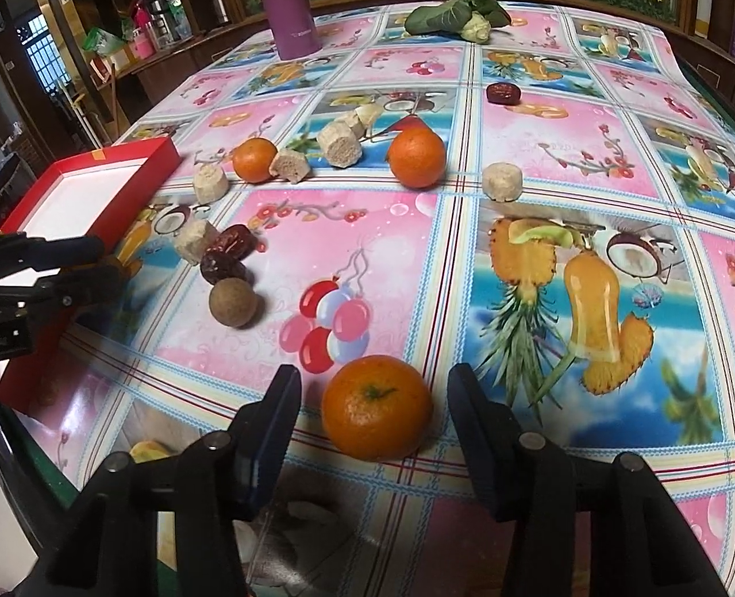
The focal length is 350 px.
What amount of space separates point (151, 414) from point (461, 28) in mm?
496

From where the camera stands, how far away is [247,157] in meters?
0.21

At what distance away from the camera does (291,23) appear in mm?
366

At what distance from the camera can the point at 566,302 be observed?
13.5cm

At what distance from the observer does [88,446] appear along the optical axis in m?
0.13

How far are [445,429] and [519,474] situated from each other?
0.160ft

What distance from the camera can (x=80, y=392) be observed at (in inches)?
5.92

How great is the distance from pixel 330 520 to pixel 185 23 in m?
1.91

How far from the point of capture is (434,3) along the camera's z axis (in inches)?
16.65

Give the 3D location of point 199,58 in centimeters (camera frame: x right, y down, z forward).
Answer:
(-73.2, -102.7, 113.8)

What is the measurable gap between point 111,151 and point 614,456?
0.46 meters

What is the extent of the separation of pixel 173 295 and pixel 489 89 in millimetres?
269

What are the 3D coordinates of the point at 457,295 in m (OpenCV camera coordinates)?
(0.038, -0.001, 0.148)

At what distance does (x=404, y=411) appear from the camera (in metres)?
0.10

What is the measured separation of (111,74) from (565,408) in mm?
2136

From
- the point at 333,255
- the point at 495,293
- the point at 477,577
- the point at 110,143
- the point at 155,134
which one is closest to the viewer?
the point at 477,577

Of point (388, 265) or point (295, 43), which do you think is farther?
point (295, 43)

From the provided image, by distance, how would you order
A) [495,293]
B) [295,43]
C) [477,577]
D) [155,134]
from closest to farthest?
[477,577] → [495,293] → [155,134] → [295,43]

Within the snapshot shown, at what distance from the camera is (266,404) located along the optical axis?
90mm

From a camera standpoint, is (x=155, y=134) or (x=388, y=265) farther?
(x=155, y=134)

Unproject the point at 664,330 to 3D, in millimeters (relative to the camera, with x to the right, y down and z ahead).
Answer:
(132, 16, 116)

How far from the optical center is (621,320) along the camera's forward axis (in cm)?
12.4

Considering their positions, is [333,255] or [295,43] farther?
[295,43]
